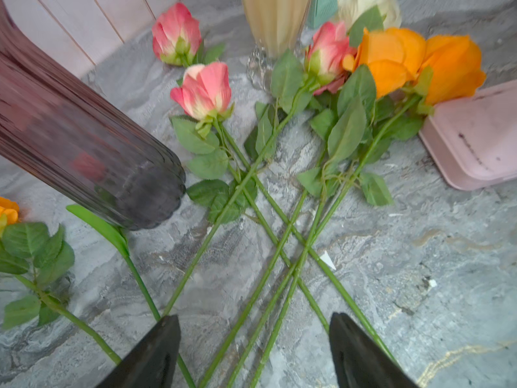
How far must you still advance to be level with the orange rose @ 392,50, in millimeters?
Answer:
about 182 mm
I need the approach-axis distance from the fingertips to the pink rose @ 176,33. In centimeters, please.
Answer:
about 30.2 cm
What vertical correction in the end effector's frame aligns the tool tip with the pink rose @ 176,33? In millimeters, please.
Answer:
up by 143 mm
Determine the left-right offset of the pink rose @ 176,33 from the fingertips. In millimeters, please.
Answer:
left by 107 mm
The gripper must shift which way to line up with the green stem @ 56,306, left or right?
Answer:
left
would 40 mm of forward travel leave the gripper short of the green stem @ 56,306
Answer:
yes
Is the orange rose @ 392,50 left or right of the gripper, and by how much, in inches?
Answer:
right by 5.2 in
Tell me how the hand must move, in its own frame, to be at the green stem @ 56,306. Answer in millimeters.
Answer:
left by 211 mm; down by 112 mm; forward by 96 mm
